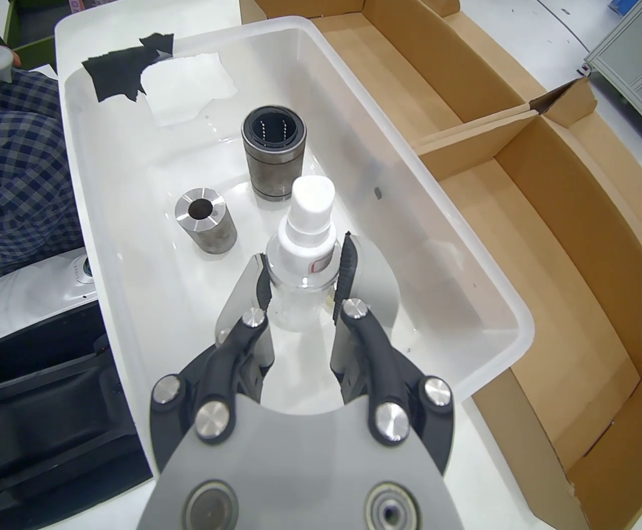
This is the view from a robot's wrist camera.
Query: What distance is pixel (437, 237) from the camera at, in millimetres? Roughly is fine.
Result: Looks like 158 mm.
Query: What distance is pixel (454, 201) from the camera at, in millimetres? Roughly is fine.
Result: Looks like 264 mm.
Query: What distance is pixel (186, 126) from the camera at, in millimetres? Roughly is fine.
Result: Looks like 233 mm.
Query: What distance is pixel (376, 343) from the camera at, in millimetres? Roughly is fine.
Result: Looks like 77 mm.
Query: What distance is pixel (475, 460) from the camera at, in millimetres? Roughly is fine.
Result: Looks like 184 mm.
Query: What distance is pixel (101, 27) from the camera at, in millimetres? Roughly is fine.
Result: Looks like 323 mm.
